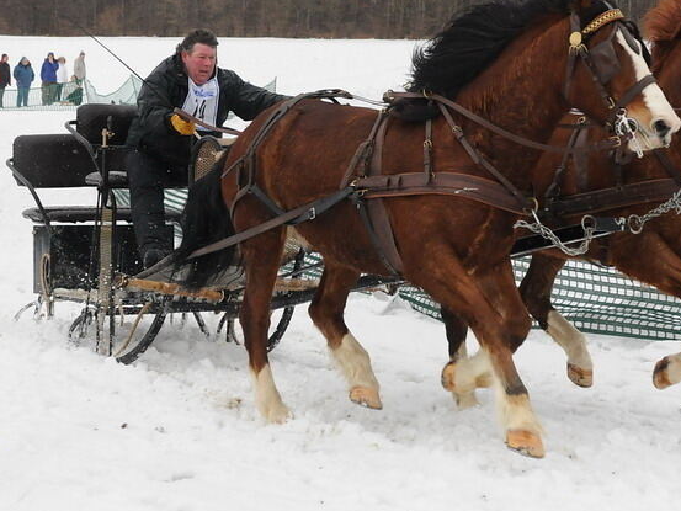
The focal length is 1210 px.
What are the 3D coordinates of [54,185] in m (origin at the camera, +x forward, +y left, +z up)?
(8.32, 1.99, 0.49)

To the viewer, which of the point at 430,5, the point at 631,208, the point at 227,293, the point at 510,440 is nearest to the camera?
the point at 510,440

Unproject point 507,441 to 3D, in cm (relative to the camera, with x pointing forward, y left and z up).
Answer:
(534, -72, -81)

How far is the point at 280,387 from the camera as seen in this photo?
7.15m

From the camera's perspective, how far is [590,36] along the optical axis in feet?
17.2

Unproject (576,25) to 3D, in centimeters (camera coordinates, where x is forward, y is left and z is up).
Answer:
(531, -103, 101)

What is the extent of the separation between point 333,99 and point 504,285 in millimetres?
1616

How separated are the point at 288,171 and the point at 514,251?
1.27 metres

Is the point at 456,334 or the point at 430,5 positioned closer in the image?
the point at 456,334

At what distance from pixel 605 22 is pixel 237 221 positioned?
250 centimetres

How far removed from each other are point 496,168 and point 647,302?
3757 millimetres

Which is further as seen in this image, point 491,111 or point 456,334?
point 456,334

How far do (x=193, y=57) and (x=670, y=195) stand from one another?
9.63 ft

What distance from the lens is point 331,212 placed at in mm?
6188

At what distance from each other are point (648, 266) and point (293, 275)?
271 centimetres

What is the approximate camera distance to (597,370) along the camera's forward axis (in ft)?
25.8

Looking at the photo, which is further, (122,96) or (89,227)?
(122,96)

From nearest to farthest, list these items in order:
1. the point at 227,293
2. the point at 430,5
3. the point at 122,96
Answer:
the point at 227,293, the point at 122,96, the point at 430,5

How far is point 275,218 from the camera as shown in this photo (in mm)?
6472

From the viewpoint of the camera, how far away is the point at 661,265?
6284mm

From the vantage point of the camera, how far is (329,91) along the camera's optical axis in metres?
6.89

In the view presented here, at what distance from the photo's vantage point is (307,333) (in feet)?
29.6

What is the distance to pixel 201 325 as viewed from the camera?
8.56 m
